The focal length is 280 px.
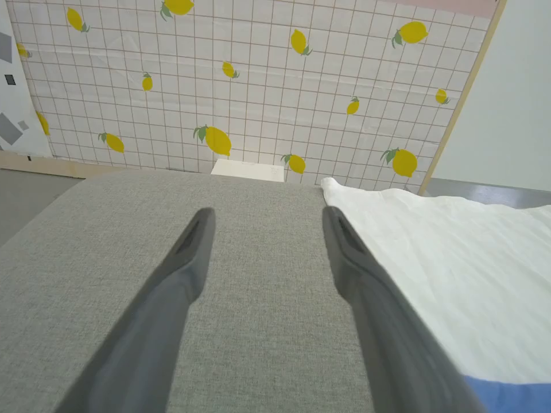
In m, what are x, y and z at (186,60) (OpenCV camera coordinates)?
(-0.246, -0.405, 0.746)

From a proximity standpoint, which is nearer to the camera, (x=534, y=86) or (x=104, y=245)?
(x=104, y=245)

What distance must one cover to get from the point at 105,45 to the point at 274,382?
904mm

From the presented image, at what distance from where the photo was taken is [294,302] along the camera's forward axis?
23.1 centimetres

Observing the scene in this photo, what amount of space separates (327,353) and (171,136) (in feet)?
2.747

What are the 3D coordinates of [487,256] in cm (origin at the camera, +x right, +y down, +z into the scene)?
(22.3, 5.3, 30.7)

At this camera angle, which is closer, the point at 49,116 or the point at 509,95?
the point at 49,116

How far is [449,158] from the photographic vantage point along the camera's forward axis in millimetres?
1085

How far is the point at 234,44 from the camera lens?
0.724 metres

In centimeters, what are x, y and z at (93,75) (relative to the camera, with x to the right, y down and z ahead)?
(-53.1, -38.3, 76.4)

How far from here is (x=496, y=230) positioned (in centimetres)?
35.7

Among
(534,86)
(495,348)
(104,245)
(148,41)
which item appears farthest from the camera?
(534,86)

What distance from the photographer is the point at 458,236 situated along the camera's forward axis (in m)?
0.334

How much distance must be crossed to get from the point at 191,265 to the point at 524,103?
1.292 m

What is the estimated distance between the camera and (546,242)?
0.345 metres

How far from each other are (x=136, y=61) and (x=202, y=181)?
0.587 meters

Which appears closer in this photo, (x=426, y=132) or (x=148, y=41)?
(x=148, y=41)

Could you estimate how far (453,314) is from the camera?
0.236 metres

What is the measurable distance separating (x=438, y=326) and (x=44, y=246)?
0.351m

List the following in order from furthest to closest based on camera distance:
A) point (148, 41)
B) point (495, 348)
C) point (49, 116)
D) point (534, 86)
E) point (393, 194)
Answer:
1. point (534, 86)
2. point (49, 116)
3. point (148, 41)
4. point (393, 194)
5. point (495, 348)

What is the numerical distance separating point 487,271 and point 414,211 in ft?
0.349

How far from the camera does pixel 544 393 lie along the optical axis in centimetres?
19.0

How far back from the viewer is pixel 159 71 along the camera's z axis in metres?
0.762
